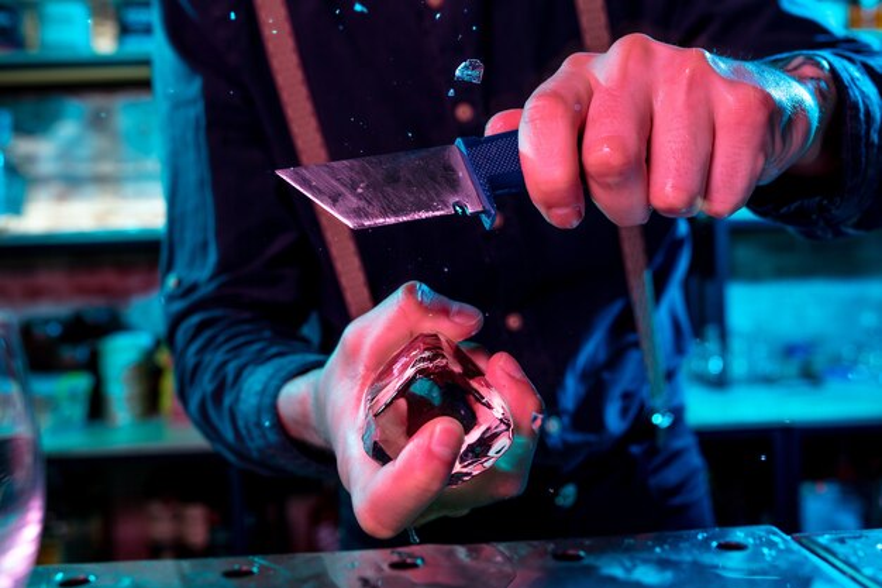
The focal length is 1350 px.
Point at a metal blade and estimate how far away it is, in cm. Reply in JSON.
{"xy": [390, 186], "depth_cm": 52.1}
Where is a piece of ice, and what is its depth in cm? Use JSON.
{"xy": [433, 398], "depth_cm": 53.1}
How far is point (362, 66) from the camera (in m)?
0.55
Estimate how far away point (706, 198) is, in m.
0.54
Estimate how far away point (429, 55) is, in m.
0.54
